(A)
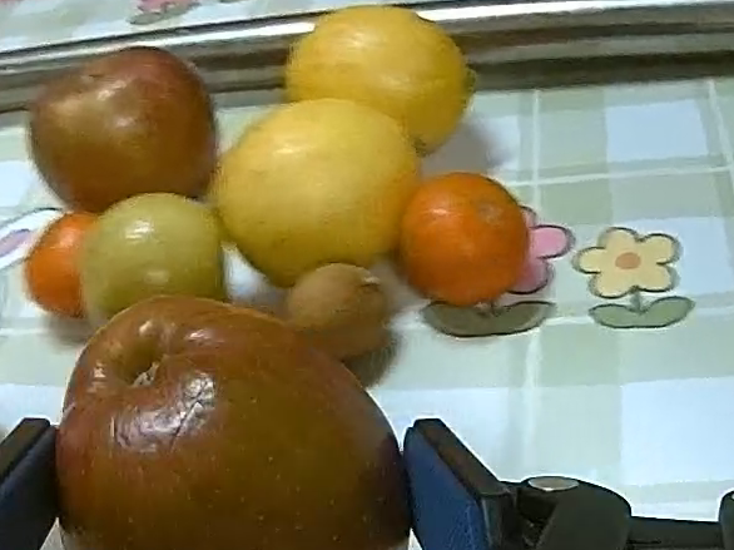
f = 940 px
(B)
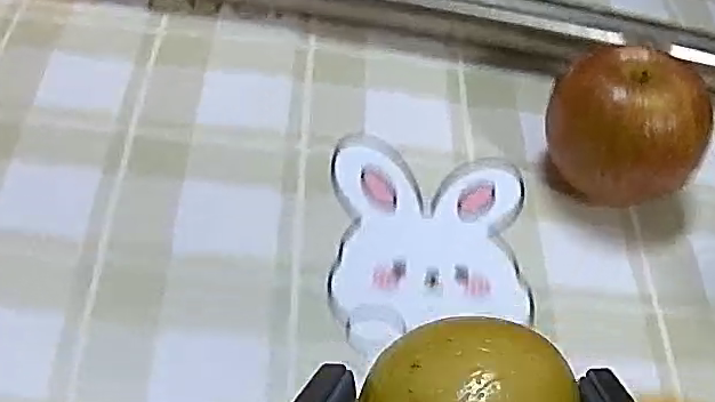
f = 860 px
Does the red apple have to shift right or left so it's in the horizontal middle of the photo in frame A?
Right.
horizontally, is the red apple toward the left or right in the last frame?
Right.
